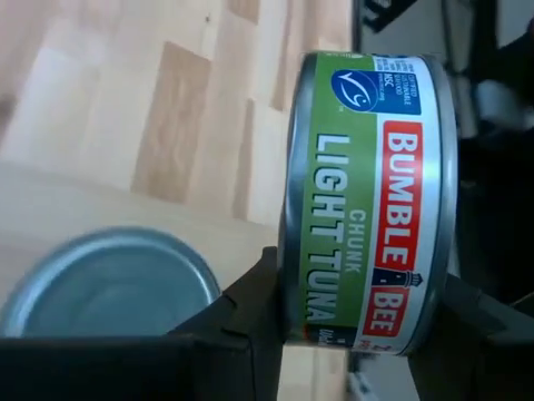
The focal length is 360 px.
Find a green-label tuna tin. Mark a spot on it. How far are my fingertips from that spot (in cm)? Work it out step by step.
Where the fingertips would meet: pixel (337, 266), depth ≈ 11.0 cm
Green-label tuna tin: pixel (368, 217), depth ≈ 6.9 cm
Ahead = object depth − fingertip depth = 6.9 − 11.0 = -4.1 cm
Right of the fingertips ≈ 0.2 cm
Down from the fingertips ≈ -1.6 cm
Total distance = √(ahead² + right² + down²) = √((-4.1)² + 0.2² + (-1.6)²) = 4.4 cm
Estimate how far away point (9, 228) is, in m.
0.210
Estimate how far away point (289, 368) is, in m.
0.287
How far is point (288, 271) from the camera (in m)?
0.074
